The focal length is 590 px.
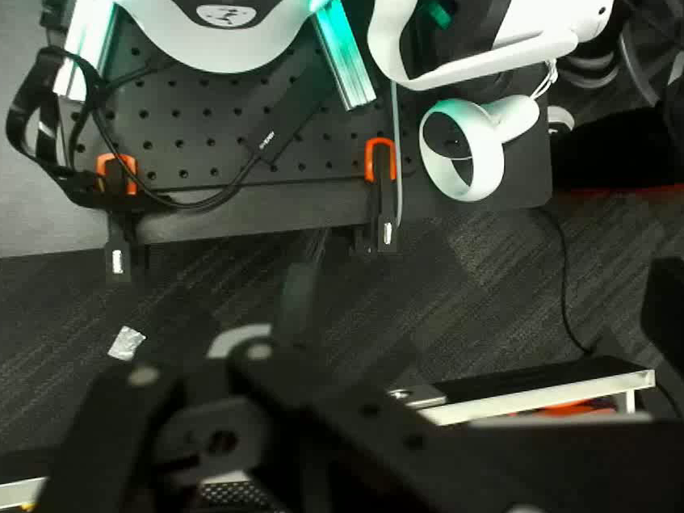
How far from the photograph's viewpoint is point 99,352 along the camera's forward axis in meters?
1.259

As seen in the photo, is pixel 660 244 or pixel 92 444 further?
pixel 660 244

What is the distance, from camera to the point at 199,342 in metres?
1.297

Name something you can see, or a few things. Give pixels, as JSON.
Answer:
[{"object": "white ring-shaped controller", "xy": [488, 145]}]

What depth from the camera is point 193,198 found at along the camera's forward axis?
0.531 meters

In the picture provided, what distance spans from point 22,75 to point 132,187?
119mm

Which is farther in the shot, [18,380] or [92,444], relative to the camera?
[18,380]

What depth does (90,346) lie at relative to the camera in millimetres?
1256

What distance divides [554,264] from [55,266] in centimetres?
115.0

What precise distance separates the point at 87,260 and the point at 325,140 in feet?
2.826

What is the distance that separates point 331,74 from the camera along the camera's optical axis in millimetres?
541

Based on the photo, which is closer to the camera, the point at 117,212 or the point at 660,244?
the point at 117,212

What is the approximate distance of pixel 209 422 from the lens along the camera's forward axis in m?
0.104

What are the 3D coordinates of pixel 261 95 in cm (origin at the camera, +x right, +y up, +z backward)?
(-7.0, 14.2, -53.0)

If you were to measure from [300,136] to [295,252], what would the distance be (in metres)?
0.796

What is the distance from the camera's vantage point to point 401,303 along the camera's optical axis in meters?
1.426

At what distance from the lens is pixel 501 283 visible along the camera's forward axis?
4.832ft

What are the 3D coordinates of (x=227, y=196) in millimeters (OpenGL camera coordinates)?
(-98, 52, -529)
